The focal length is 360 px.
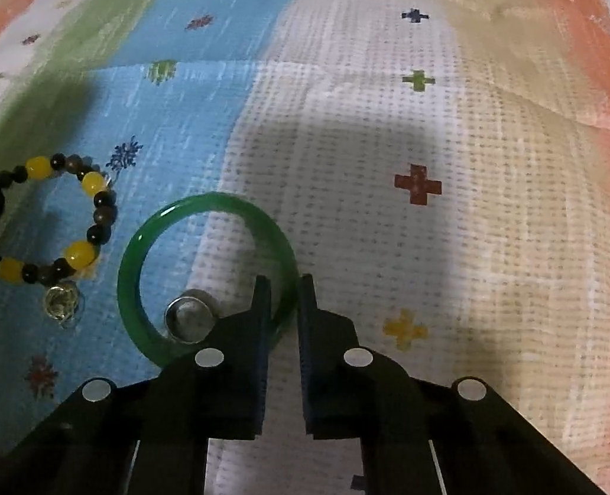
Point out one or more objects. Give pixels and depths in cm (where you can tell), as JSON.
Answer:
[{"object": "small silver ring", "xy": [186, 319]}, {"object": "striped cloth", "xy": [467, 111], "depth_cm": 15.2}, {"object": "green bangle", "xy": [195, 210]}]

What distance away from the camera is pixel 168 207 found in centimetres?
14.7

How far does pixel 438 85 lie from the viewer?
15.9 centimetres

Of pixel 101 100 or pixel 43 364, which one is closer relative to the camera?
pixel 43 364

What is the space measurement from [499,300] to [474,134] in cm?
7.6

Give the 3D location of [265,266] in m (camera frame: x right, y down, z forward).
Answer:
(-0.015, 0.007, 0.138)

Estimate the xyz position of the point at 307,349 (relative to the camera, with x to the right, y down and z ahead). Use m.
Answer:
(0.001, 0.025, 0.088)

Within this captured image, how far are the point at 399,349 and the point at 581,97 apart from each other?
0.180 meters

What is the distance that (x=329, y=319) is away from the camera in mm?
98

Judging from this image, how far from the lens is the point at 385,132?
15.4cm

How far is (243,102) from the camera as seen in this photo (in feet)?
0.548

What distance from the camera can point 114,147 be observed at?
166 millimetres

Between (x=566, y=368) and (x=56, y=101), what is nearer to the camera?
(x=566, y=368)

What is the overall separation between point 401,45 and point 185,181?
0.136 metres

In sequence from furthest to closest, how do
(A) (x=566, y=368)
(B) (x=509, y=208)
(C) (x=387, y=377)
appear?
1. (B) (x=509, y=208)
2. (A) (x=566, y=368)
3. (C) (x=387, y=377)

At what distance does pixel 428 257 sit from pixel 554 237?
61 mm

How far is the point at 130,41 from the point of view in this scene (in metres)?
0.202

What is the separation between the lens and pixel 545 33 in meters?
0.179
